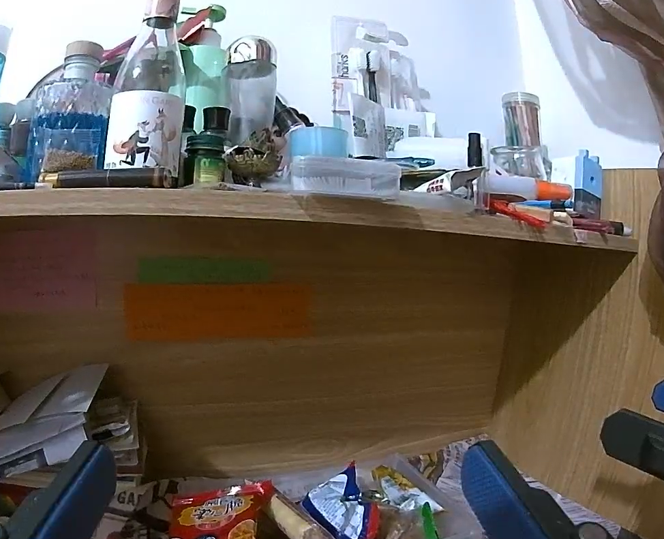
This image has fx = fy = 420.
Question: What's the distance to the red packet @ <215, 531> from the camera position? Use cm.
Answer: About 25.2 cm.

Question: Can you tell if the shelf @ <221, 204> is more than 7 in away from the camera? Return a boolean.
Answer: True

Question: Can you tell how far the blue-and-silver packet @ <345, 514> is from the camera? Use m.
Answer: About 0.302 m.

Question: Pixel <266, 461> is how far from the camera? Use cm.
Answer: About 47.7 cm.

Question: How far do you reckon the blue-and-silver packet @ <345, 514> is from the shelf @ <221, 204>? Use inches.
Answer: About 10.2 in.

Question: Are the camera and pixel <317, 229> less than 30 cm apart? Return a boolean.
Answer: False

